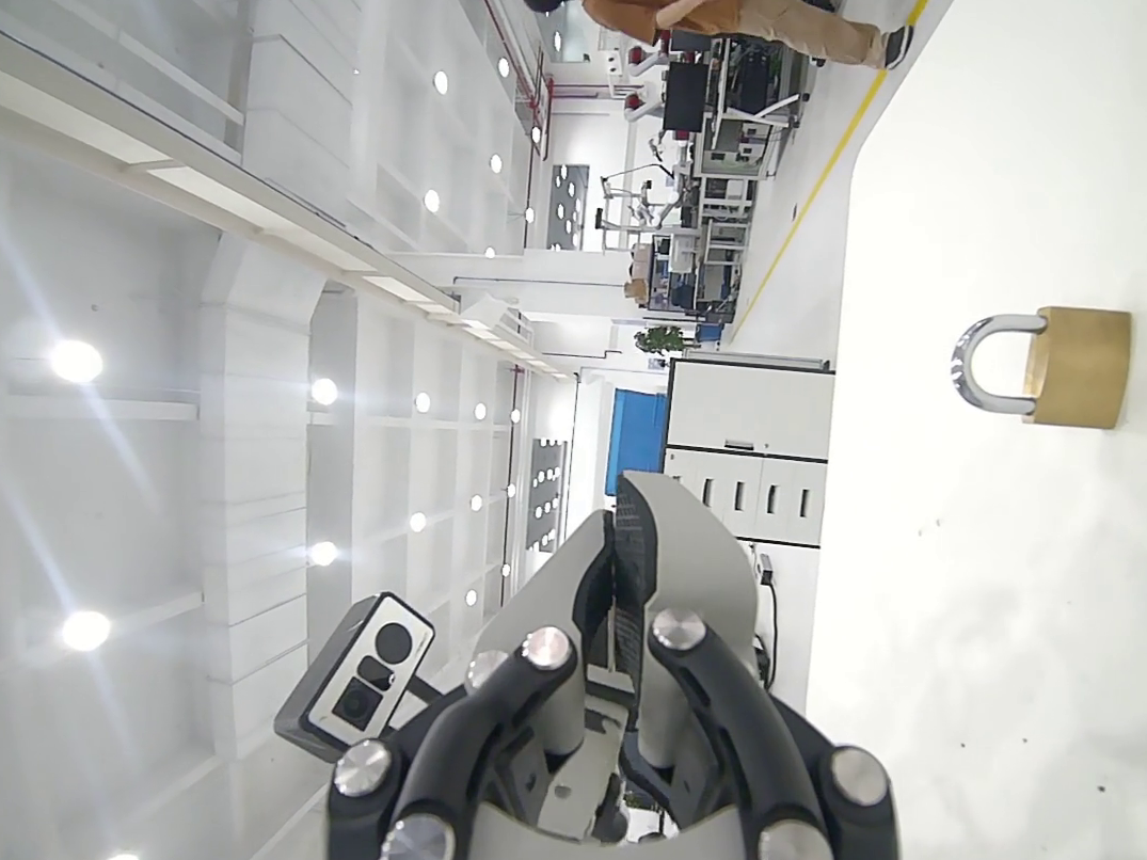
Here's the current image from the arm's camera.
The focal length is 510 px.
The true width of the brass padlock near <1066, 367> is 4cm.
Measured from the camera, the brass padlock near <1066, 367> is 18cm away.
